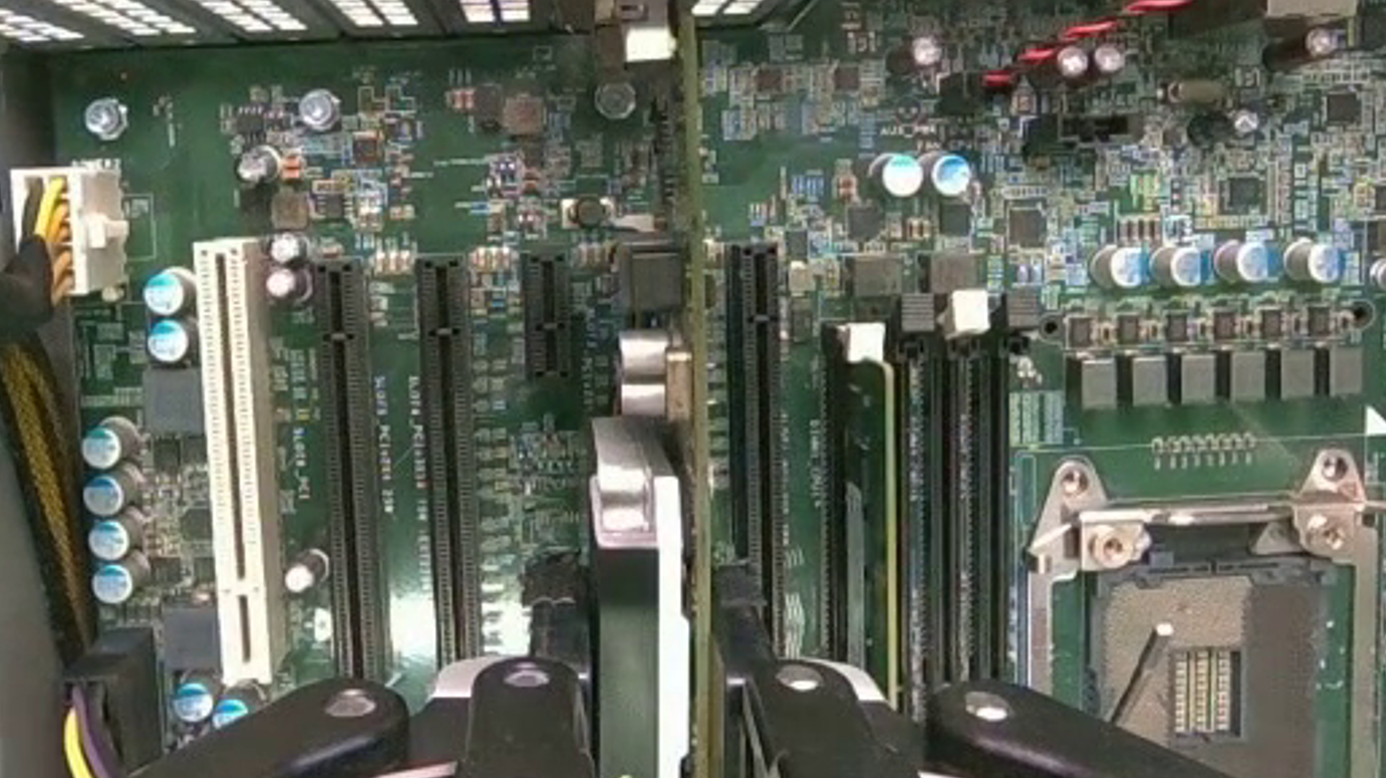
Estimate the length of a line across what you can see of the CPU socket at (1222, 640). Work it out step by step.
Actual size ≈ 7.6 cm
Endpoints: (1026, 640), (1373, 640)
Apparent size = 1373 - 1026 = 347 px
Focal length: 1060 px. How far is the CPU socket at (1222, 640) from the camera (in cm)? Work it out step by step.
Depth = focal length * actual size / apparent size = 1060 * 7.6 / 347 = 23.2 cm
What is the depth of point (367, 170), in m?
0.211
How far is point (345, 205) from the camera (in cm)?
21.1
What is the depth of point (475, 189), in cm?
21.2
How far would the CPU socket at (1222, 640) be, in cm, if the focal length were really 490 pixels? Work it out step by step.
Depth = focal length * actual size / apparent size = 490 * 7.6 / 347 = 10.7 cm
